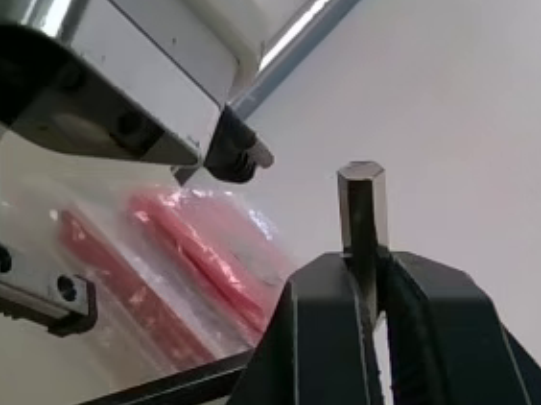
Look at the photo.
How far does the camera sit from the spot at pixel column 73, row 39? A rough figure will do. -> About 9 cm
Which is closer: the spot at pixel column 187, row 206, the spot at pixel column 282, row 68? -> The spot at pixel column 187, row 206
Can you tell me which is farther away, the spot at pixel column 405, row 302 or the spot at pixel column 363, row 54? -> The spot at pixel column 363, row 54
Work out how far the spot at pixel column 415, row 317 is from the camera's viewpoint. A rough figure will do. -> About 8 cm
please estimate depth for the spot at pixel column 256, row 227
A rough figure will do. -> About 57 cm
